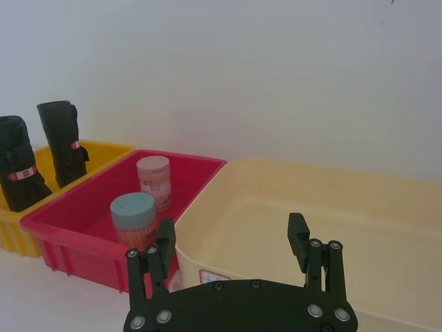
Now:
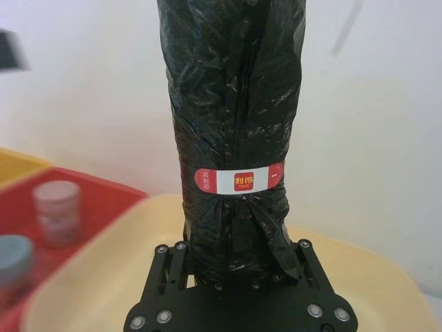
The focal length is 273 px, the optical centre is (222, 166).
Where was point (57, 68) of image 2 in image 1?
[130, 64]
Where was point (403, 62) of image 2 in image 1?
out of view
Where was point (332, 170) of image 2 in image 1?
[398, 114]
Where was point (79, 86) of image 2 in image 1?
[150, 76]
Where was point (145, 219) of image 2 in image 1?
[229, 180]
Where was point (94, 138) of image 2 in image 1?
[166, 122]
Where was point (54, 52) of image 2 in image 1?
[126, 50]
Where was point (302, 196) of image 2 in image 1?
[369, 144]
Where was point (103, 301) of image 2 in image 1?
[210, 247]
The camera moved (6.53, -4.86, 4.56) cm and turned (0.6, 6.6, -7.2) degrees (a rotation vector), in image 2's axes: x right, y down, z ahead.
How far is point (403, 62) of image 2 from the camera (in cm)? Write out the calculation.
Same point in image 1: out of view, so can't triangulate
Depth ≈ 29.8 cm
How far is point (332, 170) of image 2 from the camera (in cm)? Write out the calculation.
Same point in image 1: (398, 114)
Lens distortion: small
Corrected for the turn = (398, 114) rotated by (-0.6, -6.6, 7.2) degrees = (361, 139)
Parallax in y = 139 - 170 = -31 px
Pixels from centre = 139 - 166 = -27 px
Depth = (focal length * move down - pixels from centre * move ahead) / parallax = (273 * (-4.86) - (-27) * 4.56) / (-31) = (-1326.78 - (-123.12)) / (-31) = -1203.66 / (-31) = 38.8 cm
